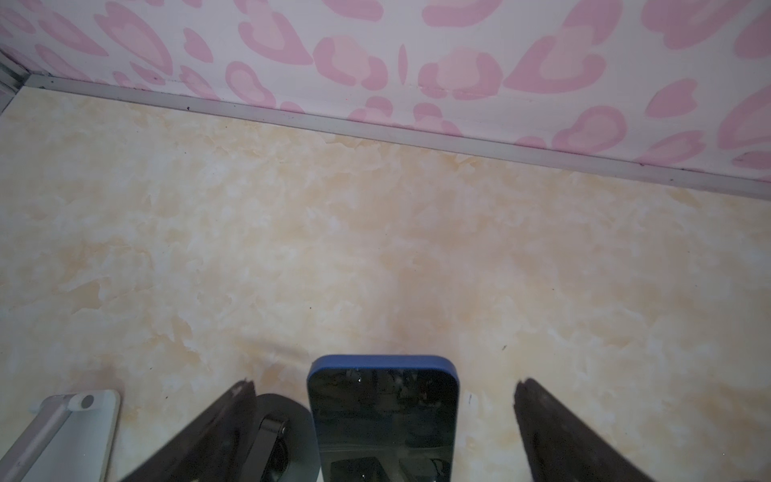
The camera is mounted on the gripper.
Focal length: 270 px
**How much approach distance remains between the fingertips and the phone in millimeters? Leave out the unit.**
19

**In the end effector's frame, what is the left/right and up/down move toward the phone in millimeters?**
right: 2, then down: 30

